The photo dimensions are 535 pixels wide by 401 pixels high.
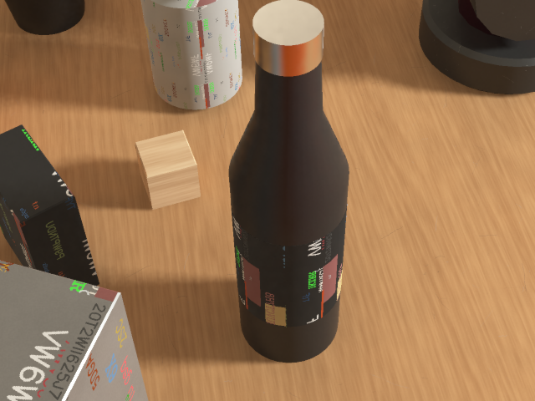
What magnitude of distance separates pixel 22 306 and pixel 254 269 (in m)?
0.153

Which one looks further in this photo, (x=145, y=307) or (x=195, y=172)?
(x=195, y=172)

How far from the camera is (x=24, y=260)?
0.562 m

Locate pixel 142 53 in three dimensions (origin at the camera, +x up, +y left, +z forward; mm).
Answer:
(117, 99, 720)

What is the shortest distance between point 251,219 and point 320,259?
0.152ft

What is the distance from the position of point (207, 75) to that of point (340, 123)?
0.338ft

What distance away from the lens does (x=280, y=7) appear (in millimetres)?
387

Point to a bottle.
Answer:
(288, 193)

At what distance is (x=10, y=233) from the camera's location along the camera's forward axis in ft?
1.839

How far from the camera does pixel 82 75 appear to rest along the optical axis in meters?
0.704

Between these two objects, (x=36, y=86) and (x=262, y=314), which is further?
(x=36, y=86)

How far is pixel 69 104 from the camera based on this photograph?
684 millimetres

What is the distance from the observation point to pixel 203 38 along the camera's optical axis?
24.38 inches

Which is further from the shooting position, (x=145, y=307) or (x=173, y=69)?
(x=173, y=69)

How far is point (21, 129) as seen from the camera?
544 millimetres

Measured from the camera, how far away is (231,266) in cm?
58.5

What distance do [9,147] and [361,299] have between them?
23.2 cm

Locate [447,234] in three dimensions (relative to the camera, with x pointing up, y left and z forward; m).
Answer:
(-0.022, -0.118, 0.598)
